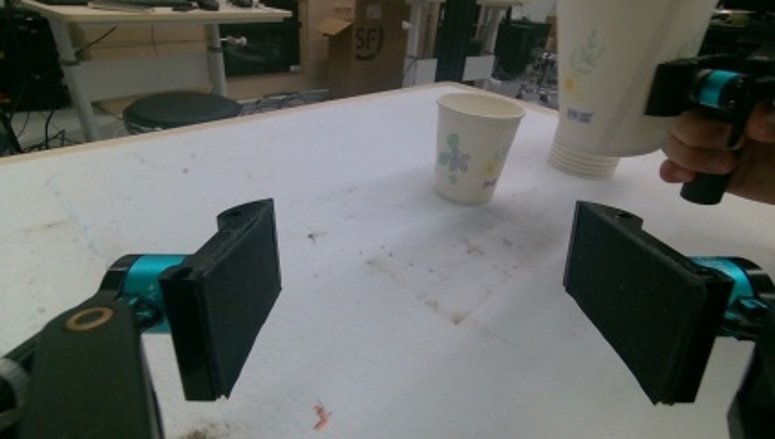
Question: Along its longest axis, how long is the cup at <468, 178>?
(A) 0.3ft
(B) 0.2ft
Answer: A

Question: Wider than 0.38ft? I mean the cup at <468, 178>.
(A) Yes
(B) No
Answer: B

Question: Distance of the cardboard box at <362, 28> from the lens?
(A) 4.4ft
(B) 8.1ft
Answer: B

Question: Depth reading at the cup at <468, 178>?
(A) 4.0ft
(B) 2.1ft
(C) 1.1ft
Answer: C

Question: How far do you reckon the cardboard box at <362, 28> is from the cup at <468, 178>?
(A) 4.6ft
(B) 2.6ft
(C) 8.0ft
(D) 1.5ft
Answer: C

